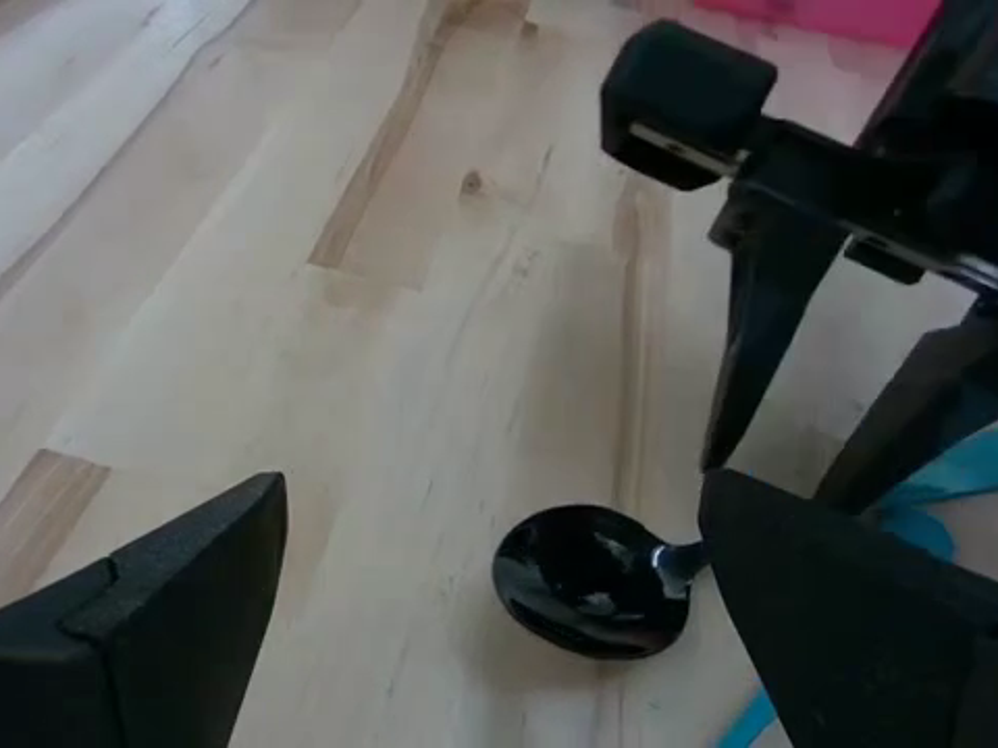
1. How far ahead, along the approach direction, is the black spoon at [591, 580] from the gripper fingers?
~0.037 m
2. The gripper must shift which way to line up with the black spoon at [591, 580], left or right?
right
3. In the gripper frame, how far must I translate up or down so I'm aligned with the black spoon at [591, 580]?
0.043 m down
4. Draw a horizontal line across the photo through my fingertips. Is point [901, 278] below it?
no
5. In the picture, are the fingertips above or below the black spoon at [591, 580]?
above
